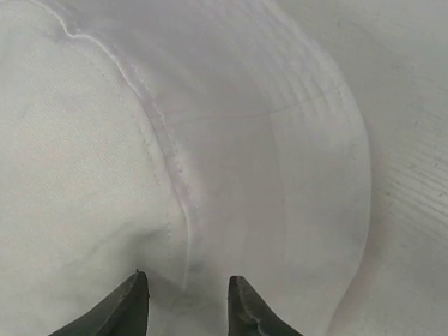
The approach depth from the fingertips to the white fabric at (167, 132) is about 3.1cm.
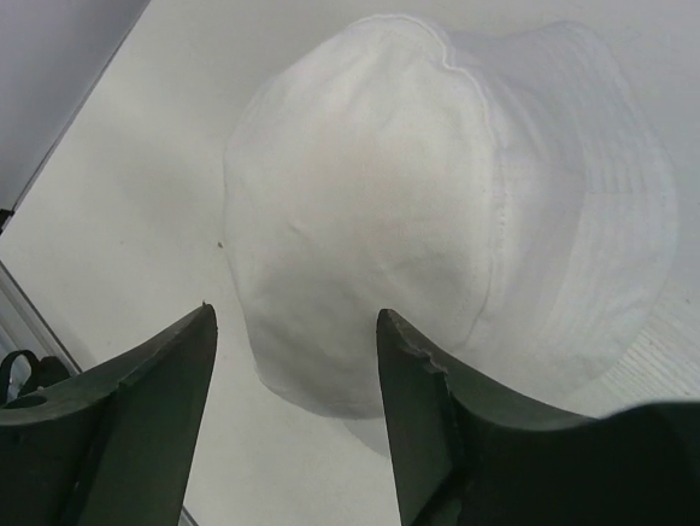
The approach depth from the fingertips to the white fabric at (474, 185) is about 3.2cm.
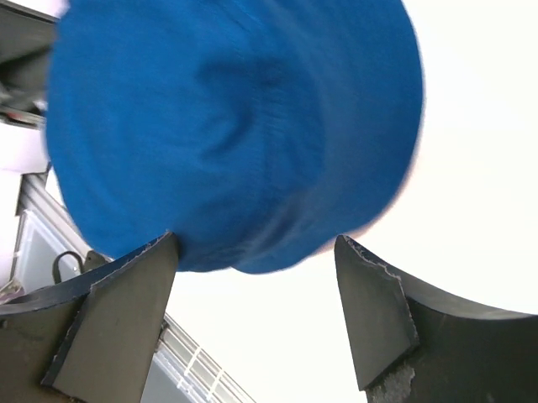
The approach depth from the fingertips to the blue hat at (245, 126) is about 2.8cm.
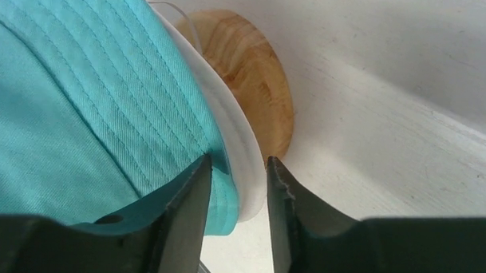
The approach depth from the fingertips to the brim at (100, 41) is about 3.4cm.
